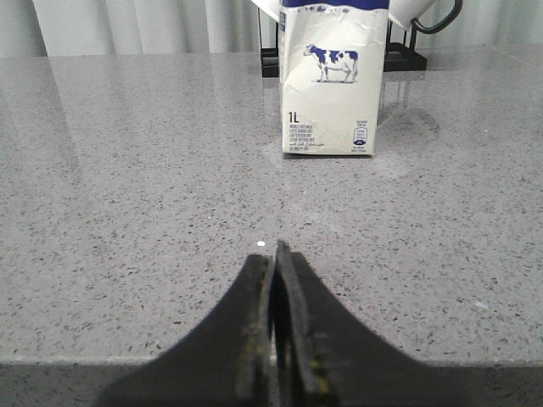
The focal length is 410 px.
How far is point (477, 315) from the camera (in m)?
0.186
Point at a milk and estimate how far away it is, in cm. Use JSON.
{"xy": [330, 85], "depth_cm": 30.4}
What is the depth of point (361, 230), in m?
0.246
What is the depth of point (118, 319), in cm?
19.2
